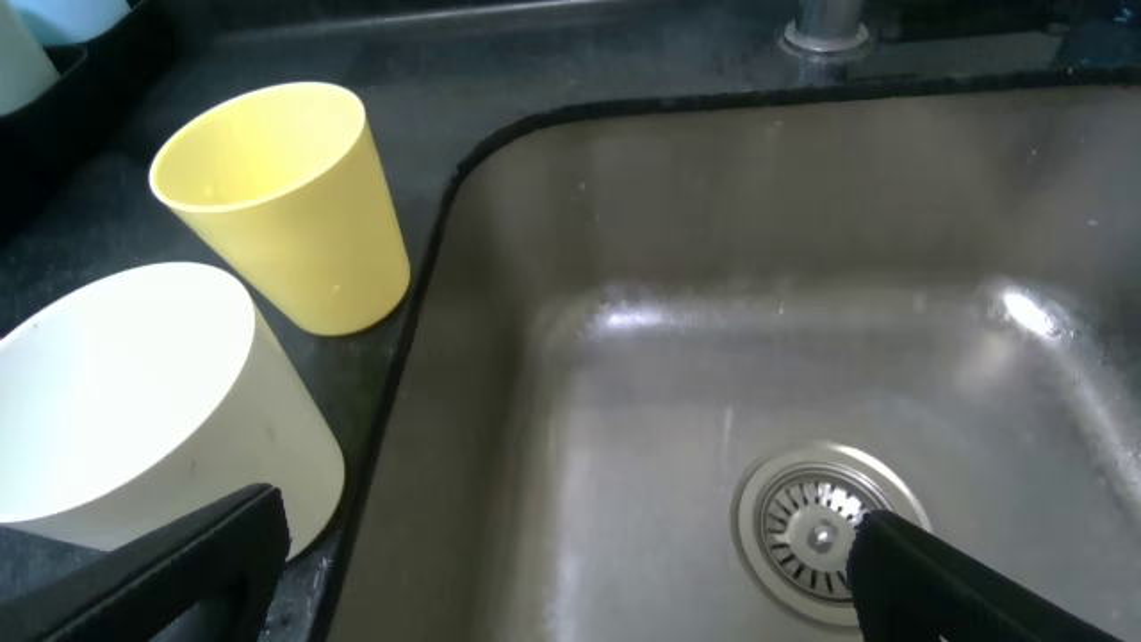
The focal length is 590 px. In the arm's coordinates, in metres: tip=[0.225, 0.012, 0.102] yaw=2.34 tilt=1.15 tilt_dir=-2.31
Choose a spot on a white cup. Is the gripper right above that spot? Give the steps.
White cup: at (145, 411)
Going straight down, the gripper lands: below the image
Offset right in the image ~ -0.106 m
Offset up in the image ~ 0.030 m
Image right, in the arm's axes = (cos(yaw), sin(yaw)) = (cos(2.34), sin(2.34)) = (-0.696, 0.718)
Image up, in the arm's axes = (-sin(yaw), cos(yaw)) = (-0.718, -0.696)
Move = offset right * image right + offset up * image up = -0.106 * (-0.696, 0.718) + 0.030 * (-0.718, -0.696) = (0.052, -0.097) m
New position = tip + move = (0.225, 0.012) + (0.052, -0.097) = (0.277, -0.085) m
Distance to move = sqrt(0.052**2 + (-0.097)**2) = 0.110 m
Lined up (within 0.02 m)? 0.110 >= 0.02, so no
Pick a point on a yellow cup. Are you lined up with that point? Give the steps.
Yellow cup: at (284, 204)
Going straight down, the gripper lands: below the image
Offset right in the image ~ -0.102 m
Offset up in the image ~ 0.113 m
Image right, in the arm's axes = (cos(yaw), sin(yaw)) = (cos(2.34), sin(2.34)) = (-0.696, 0.718)
Image up, in the arm's axes = (-sin(yaw), cos(yaw)) = (-0.718, -0.696)
Move = offset right * image right + offset up * image up = -0.102 * (-0.696, 0.718) + 0.113 * (-0.718, -0.696) = (-0.010, -0.152) m
New position = tip + move = (0.225, 0.012) + (-0.010, -0.152) = (0.215, -0.140) m
Distance to move = sqrt((-0.010)**2 + (-0.152)**2) = 0.152 m
Lined up (within 0.02 m)? 0.152 >= 0.02, so no
